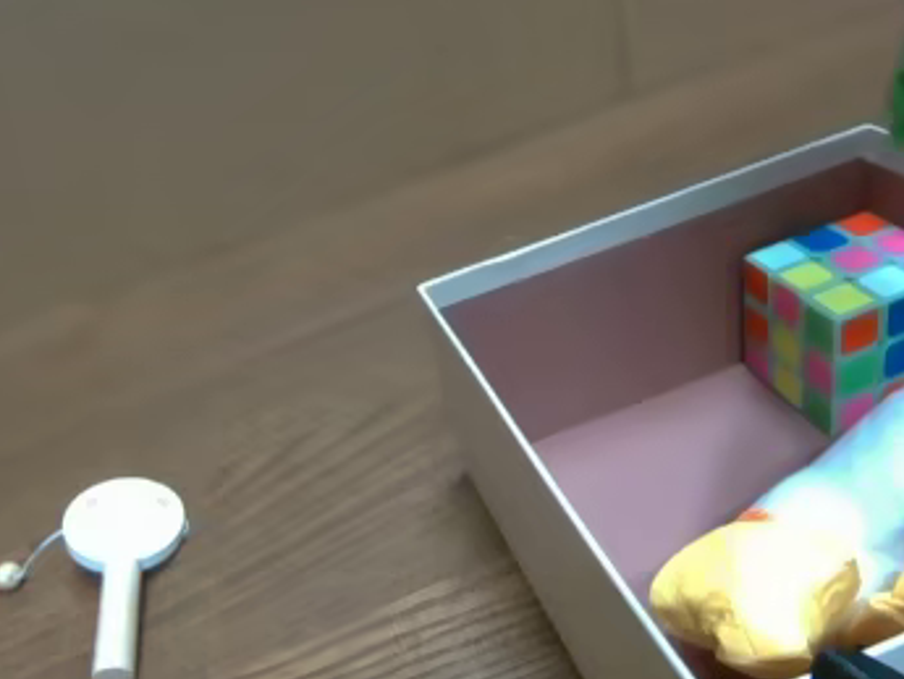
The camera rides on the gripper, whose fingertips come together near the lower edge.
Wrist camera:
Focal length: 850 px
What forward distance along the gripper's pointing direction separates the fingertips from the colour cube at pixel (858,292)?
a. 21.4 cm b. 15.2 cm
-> a
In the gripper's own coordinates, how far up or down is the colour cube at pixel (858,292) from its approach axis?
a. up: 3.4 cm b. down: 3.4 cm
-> b
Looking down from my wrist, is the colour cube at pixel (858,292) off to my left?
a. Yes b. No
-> b
